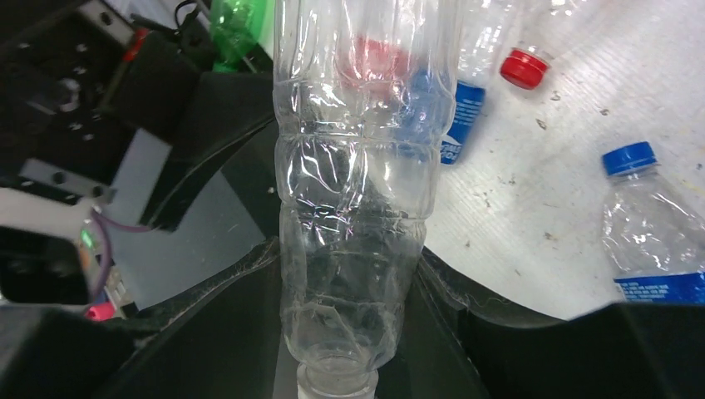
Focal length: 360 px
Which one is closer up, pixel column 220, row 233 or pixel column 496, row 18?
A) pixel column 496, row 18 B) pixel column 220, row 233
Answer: A
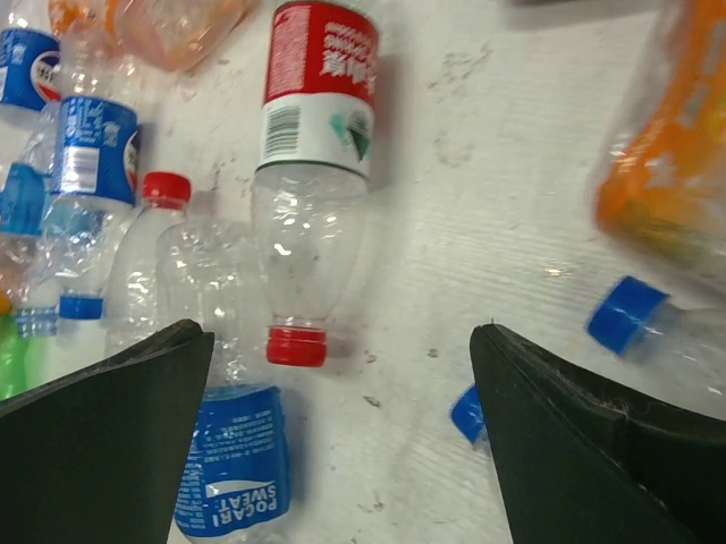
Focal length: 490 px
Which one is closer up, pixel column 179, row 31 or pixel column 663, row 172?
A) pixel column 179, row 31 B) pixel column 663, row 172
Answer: B
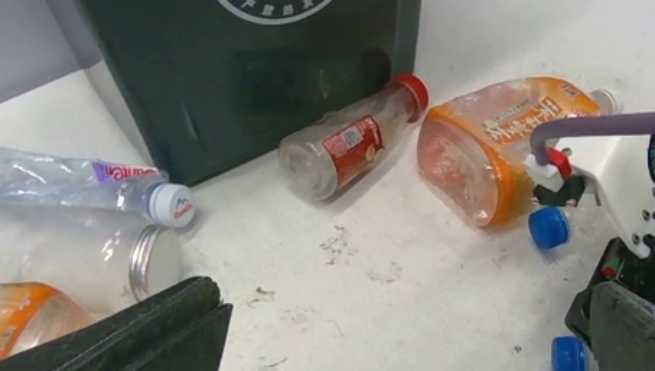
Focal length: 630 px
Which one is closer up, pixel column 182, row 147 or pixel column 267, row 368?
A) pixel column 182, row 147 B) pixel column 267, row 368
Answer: B
